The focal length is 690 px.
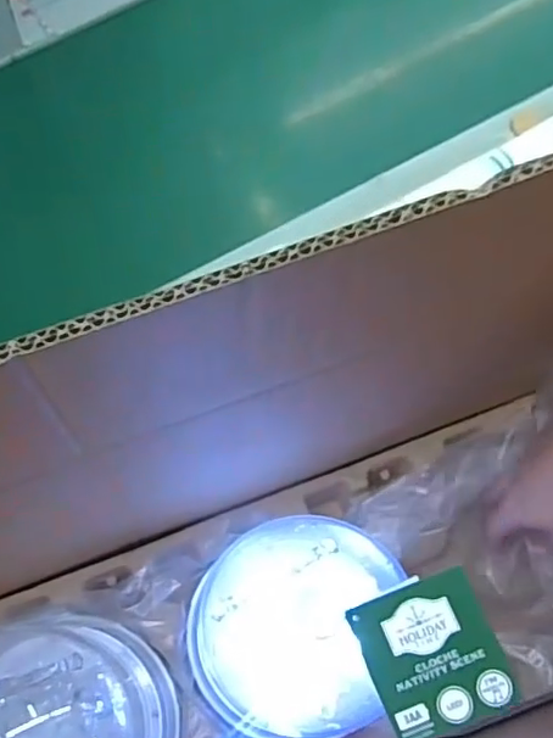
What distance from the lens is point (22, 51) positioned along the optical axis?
0.736 metres

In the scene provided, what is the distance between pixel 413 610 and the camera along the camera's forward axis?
0.330 metres

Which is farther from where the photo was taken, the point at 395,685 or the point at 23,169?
the point at 23,169

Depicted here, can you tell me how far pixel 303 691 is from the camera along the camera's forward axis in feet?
1.545

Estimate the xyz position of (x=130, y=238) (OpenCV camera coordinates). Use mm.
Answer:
(-165, -142, 795)

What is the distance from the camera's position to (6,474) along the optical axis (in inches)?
18.61

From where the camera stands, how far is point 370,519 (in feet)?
1.617

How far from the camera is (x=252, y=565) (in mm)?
481

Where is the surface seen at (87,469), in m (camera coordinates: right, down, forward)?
(-0.146, 0.078, 0.515)

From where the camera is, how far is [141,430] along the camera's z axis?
0.538 metres

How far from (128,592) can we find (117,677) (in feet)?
0.201

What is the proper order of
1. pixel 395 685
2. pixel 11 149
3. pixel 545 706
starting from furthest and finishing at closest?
pixel 11 149 > pixel 545 706 > pixel 395 685

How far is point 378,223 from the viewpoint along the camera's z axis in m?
0.238

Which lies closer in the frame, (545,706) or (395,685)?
(395,685)

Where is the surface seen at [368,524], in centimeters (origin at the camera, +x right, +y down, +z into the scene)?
(6.6, 11.3, 49.2)

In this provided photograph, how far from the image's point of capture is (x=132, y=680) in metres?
0.444

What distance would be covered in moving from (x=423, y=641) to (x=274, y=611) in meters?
0.177

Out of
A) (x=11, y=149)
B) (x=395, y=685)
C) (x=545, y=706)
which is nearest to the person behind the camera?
(x=395, y=685)

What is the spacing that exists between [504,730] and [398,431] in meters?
0.223

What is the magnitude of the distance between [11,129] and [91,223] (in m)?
0.118

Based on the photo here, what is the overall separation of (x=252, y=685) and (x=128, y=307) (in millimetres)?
349

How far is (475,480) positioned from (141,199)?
510mm
